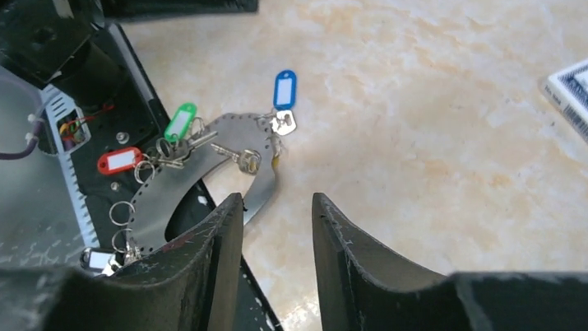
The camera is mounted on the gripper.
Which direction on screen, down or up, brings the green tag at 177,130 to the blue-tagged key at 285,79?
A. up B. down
A.
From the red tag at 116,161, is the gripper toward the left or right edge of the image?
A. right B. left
A.
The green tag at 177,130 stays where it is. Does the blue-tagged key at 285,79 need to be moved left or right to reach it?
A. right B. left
B.
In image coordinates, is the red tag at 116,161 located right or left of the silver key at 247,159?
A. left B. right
A.
